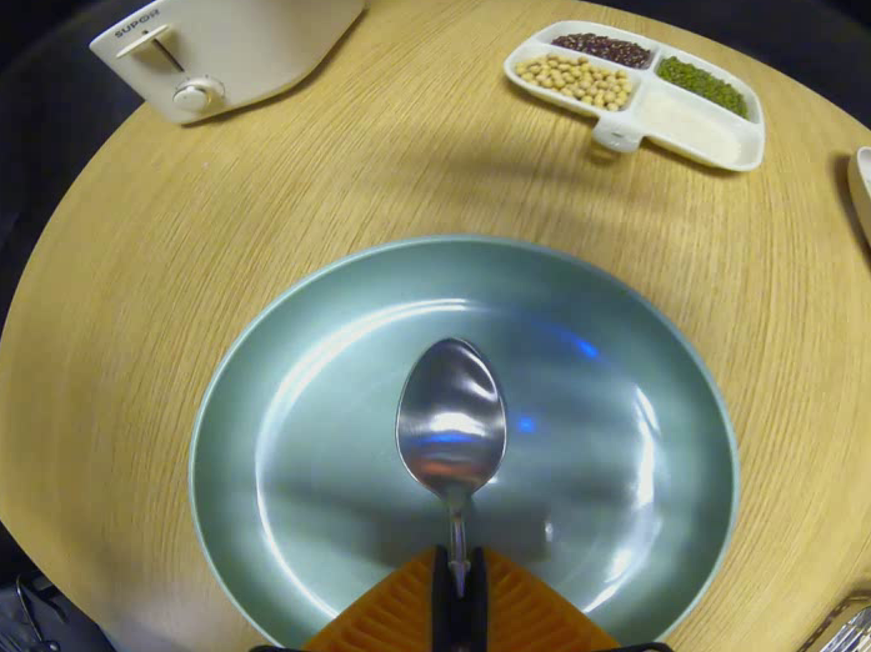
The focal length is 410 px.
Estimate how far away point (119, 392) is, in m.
0.175
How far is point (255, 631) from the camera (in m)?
0.160
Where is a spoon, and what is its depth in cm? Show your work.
Pixel: (454, 411)
Edge pixels: (408, 467), (496, 467)
Span in pixels = 496 − 408 = 88 px
Real span ≈ 3.2 cm
Distance from the camera = focal length × real span / span in pixels = 410 × 3.2 / 88 = 14.9 cm
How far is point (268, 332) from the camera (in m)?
0.140
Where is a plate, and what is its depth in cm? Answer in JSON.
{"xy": [609, 498], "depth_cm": 14.8}
